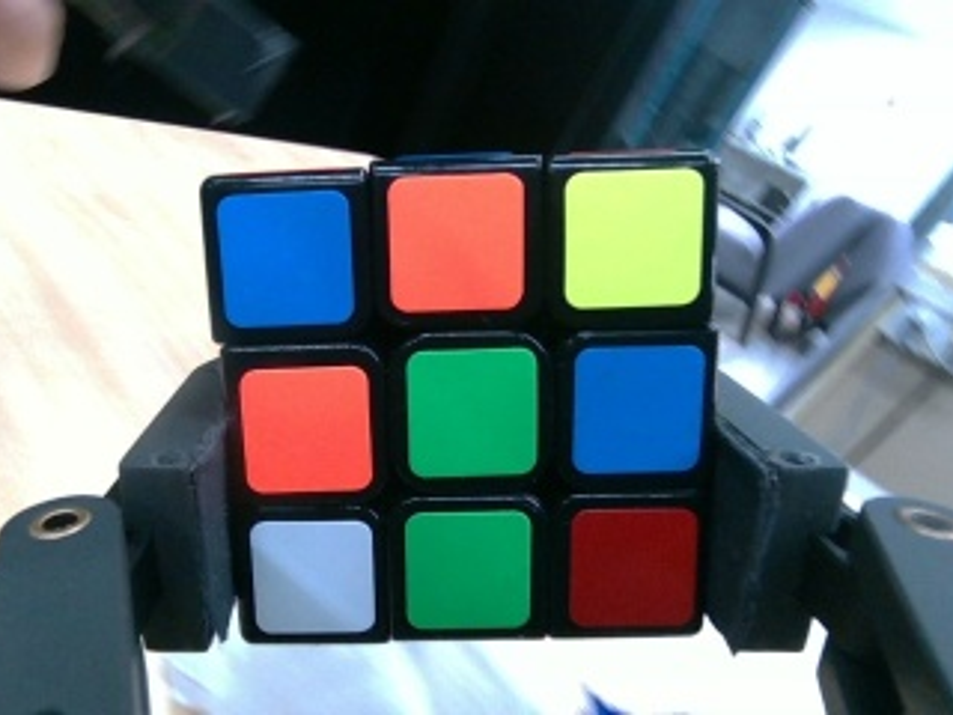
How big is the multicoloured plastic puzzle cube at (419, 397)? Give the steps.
Real size ≈ 5.7 cm
Endpoints: (231, 402), (711, 391)
Size in the image = √((711 − 231)² + (402 − 391)²) = 480 px
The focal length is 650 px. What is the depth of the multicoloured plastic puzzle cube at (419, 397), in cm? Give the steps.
Depth = focal length × real size ÷ size in the image = 650 × 5.7 ÷ 480 = 7.7 cm
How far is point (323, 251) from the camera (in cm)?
7.5
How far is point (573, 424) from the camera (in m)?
0.078
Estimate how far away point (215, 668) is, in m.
0.166
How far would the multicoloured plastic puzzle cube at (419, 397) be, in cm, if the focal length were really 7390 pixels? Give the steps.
Depth = focal length × real size ÷ size in the image = 7390 × 5.7 ÷ 480 = 87.8 cm
